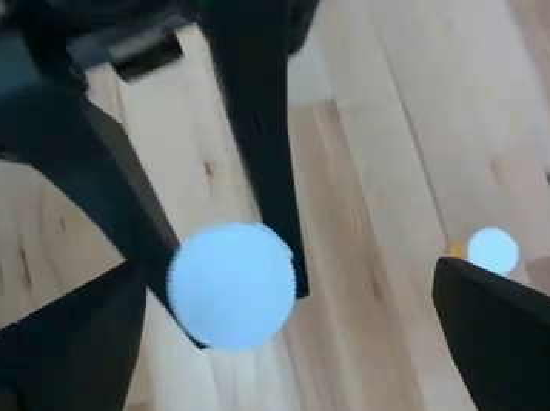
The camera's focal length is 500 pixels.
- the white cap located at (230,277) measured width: 2.6cm
